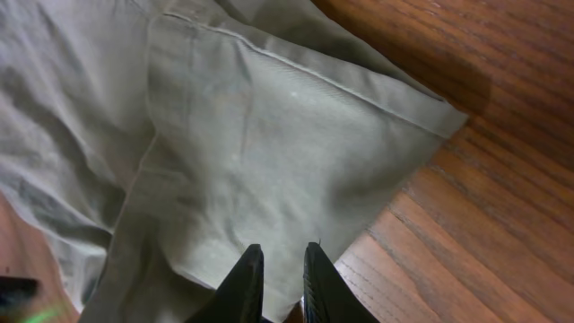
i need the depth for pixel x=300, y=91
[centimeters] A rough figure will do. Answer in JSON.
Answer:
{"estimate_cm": 15}
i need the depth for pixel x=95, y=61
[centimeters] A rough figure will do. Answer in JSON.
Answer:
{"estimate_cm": 22}
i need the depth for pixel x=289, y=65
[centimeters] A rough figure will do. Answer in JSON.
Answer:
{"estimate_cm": 15}
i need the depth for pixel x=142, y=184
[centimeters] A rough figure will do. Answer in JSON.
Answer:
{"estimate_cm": 19}
